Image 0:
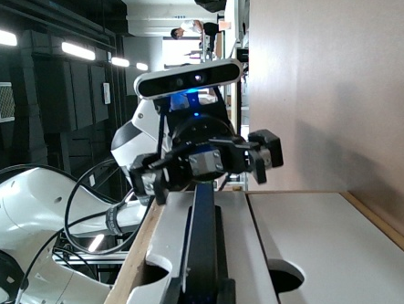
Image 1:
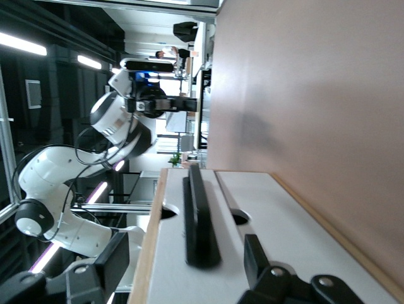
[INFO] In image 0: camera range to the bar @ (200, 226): 7.5 inches
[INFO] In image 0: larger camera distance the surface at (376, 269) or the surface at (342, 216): the surface at (342, 216)
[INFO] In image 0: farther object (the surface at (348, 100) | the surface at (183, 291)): the surface at (348, 100)
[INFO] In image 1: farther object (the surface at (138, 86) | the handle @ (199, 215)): the surface at (138, 86)
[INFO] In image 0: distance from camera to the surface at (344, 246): 10.0 inches
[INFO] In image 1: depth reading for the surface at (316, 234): 10.2 inches
